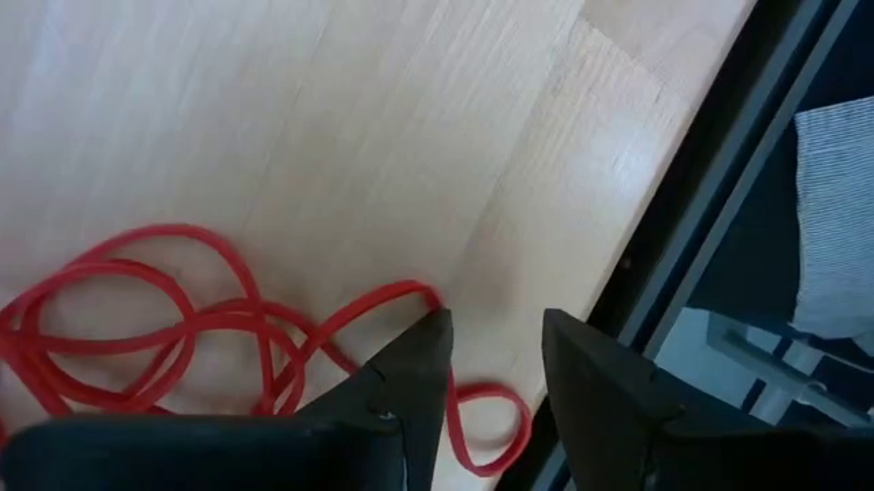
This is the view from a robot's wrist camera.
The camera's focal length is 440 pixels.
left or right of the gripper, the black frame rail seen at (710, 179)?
Right, judging by the image.

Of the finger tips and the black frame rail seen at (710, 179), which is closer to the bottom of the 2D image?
The finger tips are nearer the bottom of the 2D image than the black frame rail seen at (710, 179).

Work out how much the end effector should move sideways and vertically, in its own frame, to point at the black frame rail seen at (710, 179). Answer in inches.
Shift 2.4 inches to the right and 1.3 inches up.

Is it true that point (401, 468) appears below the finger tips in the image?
Yes.

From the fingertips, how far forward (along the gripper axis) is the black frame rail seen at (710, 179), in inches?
0.8 inches in the pointing direction.

